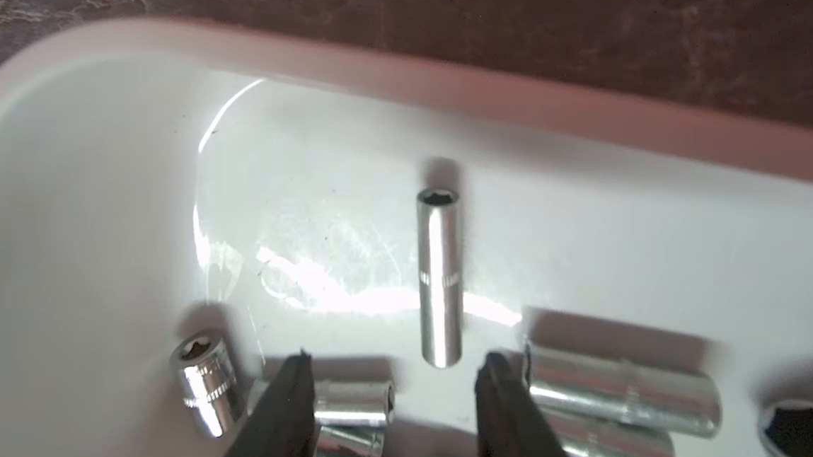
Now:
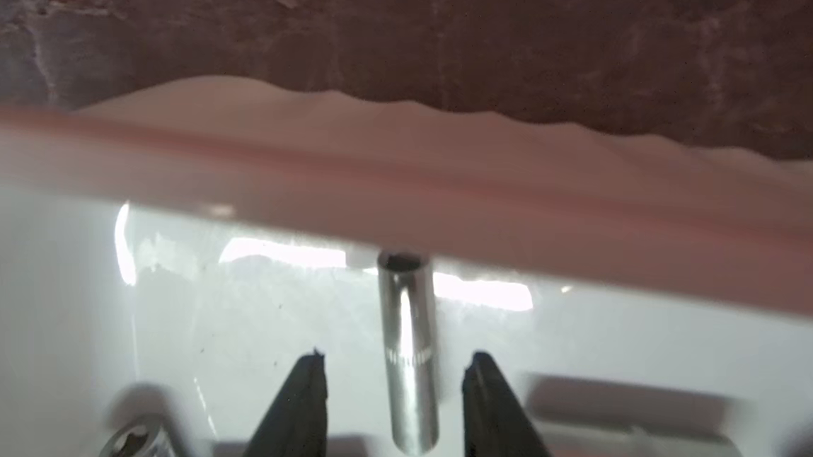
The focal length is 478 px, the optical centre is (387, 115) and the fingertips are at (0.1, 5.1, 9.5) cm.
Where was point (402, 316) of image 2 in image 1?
[430, 245]
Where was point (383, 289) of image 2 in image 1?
[419, 220]
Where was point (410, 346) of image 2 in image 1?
[439, 272]
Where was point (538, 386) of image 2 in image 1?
[541, 319]
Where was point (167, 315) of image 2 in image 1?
[233, 243]
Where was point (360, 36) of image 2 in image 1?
[403, 13]
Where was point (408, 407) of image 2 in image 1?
[436, 324]
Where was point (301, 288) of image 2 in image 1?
[345, 222]
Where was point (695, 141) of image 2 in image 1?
[682, 105]
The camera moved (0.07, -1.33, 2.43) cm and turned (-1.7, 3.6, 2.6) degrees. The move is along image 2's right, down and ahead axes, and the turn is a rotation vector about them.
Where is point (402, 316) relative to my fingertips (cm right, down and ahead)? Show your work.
Match in image 1: (430, 245)
Lens distortion: small
Without the rotation = (430, 245) rotated by (1.7, -3.6, -2.6) degrees = (405, 228)
Parallax in y = 228 - 316 = -88 px
Pixels from centre = 228 - 115 = 113 px
Depth = (focal length * move down - pixels from centre * move ahead) / parallax = (478 * (-1.33) - 113 * 2.43) / (-88) = (-635.74 - 274.59) / (-88) = -910.33 / (-88) = 10.3 cm
Right of the camera ≈ 0.3 cm
Down from the camera ≈ 4.1 cm
From the fingertips = (right, down, depth) - fingertips = (0.3, 4.1, 10.3) - (0.1, 5.1, 9.5) = (0.2, -1.0, 0.8) cm
Between the fingers? maybe
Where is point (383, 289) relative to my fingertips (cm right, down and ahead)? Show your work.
Match in image 1: (419, 220)
Lens distortion: small
Without the rotation = (419, 220) rotated by (1.7, -3.6, -2.6) degrees = (393, 204)
Parallax in y = 204 - 289 = -85 px
Pixels from centre = 204 - 115 = 89 px
Depth = (focal length * move down - pixels from centre * move ahead) / parallax = (478 * (-1.33) - 89 * 2.43) / (-85) = (-635.74 - 216.27) / (-85) = -852.01 / (-85) = 10.0 cm
Right of the camera ≈ -0.1 cm
Down from the camera ≈ 3.4 cm
From the fingertips = (right, down, depth) - fingertips = (-0.1, 3.4, 10.0) - (0.1, 5.1, 9.5) = (-0.2, -1.7, 0.5) cm
Between the fingers? maybe
